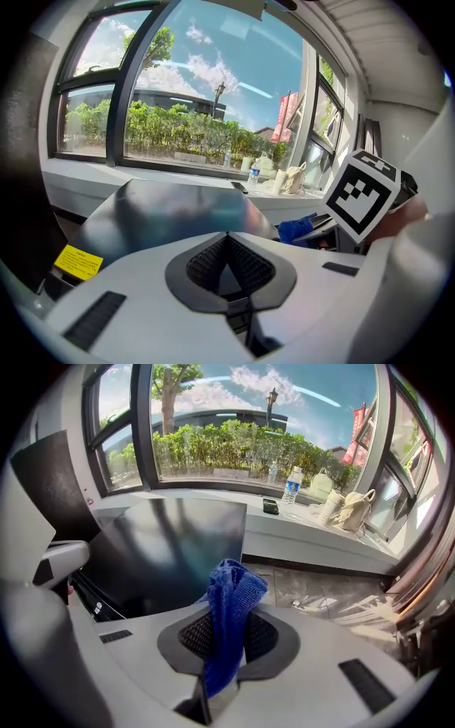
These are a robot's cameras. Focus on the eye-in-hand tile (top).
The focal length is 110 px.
far object the cloth @ (x=299, y=228) vs the surface at (x=168, y=247) = cloth @ (x=299, y=228)
straight-line distance the cloth @ (x=299, y=228) to the surface at (x=165, y=88) (centimetres) = 103
the surface at (x=281, y=159) distance to camera (centimetres) = 116
farther one between the surface at (x=173, y=173) and the surface at (x=290, y=150) = surface at (x=290, y=150)
depth to the surface at (x=165, y=88) (centimetres) = 57
the surface at (x=175, y=125) vs the surface at (x=259, y=153) nearer = surface at (x=175, y=125)
